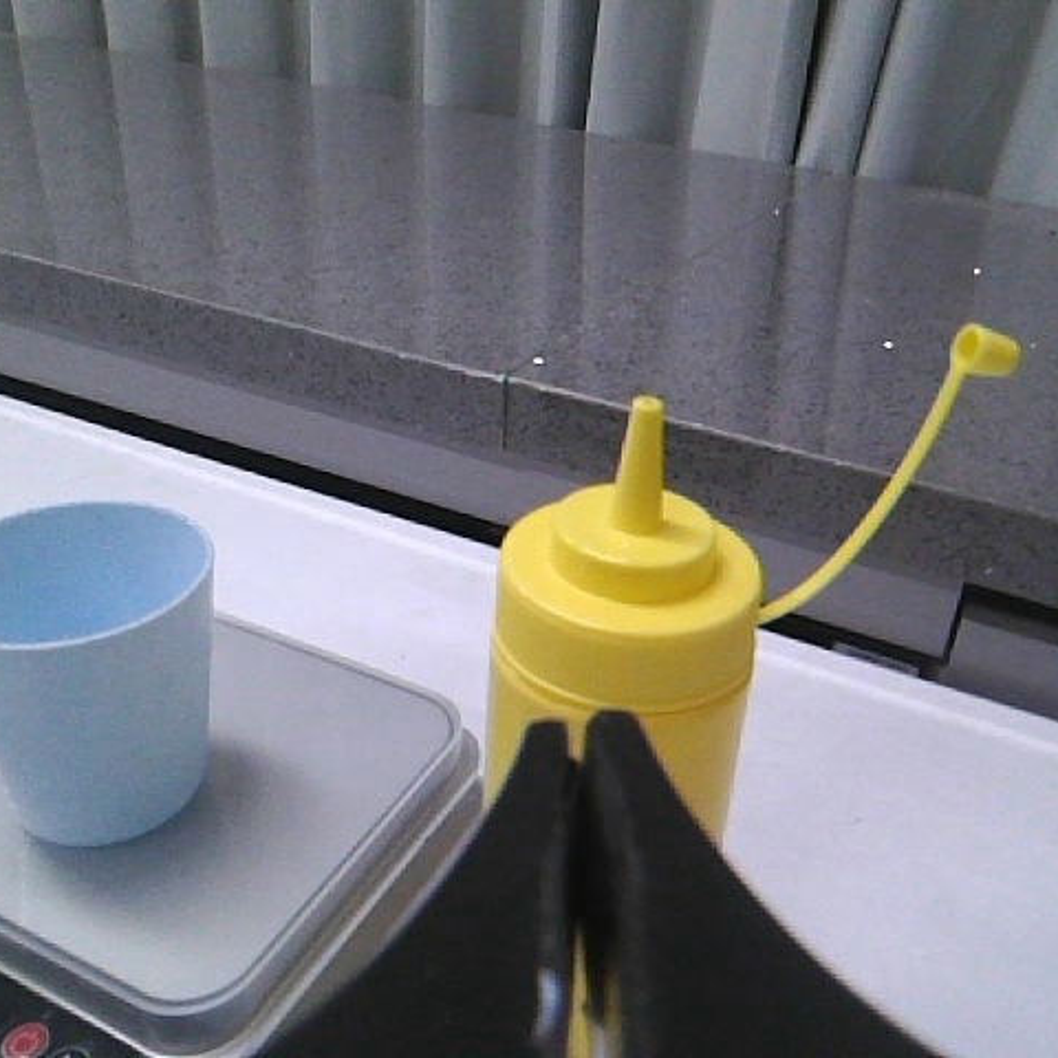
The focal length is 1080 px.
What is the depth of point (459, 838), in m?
0.39
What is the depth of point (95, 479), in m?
0.60
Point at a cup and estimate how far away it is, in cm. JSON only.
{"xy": [73, 660], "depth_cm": 27.9}
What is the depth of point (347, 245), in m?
0.69
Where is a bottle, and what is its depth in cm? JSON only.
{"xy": [624, 631], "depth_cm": 22.6}
